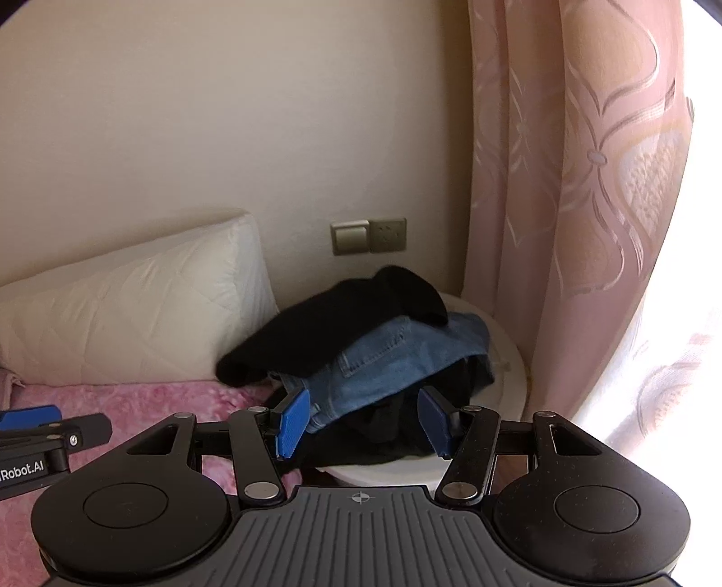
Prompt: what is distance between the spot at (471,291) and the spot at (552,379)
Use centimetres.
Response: 33.0 centimetres.

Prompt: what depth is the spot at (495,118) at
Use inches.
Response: 18.3 inches.

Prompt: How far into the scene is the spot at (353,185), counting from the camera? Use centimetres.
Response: 70.1 centimetres.

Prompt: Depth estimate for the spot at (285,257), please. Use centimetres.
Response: 79.1 centimetres.

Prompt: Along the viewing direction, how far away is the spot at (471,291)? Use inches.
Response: 31.0 inches.

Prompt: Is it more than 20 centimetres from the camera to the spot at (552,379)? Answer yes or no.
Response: Yes.

